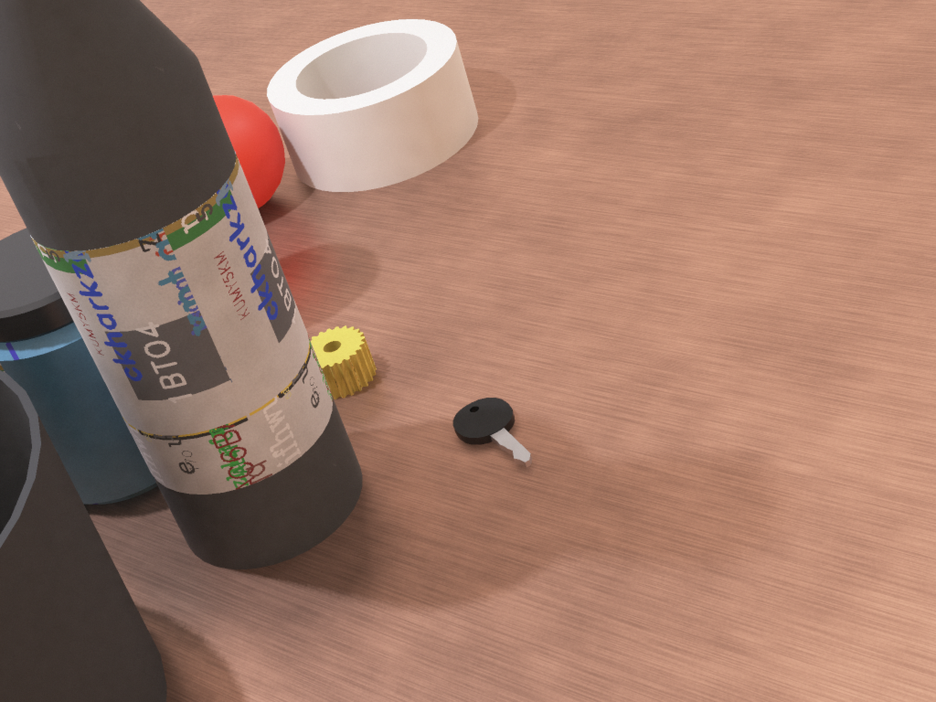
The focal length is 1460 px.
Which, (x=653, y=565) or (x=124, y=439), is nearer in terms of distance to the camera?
(x=653, y=565)

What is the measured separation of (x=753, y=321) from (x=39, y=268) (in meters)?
0.292

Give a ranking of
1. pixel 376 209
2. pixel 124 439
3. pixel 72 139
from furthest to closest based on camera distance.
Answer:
pixel 376 209
pixel 124 439
pixel 72 139

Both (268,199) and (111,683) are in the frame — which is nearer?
(111,683)

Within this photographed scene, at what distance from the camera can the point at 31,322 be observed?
564 millimetres

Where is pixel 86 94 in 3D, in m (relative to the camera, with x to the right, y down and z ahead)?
(-0.119, -0.080, 0.455)

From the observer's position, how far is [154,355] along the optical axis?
50.4 centimetres

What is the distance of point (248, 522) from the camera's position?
0.549 metres

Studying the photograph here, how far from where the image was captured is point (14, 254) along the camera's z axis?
1.966 feet

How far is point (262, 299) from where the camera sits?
51.6cm

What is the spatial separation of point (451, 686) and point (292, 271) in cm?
30.4

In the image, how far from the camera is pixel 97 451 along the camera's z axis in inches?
23.52

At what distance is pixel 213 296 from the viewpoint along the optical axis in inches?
19.63

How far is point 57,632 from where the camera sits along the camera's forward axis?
446mm

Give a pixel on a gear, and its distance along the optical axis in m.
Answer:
(345, 360), 0.631 m

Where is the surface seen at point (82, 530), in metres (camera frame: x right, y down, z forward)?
(-0.126, 0.059, 0.477)

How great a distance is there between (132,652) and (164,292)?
0.402 ft
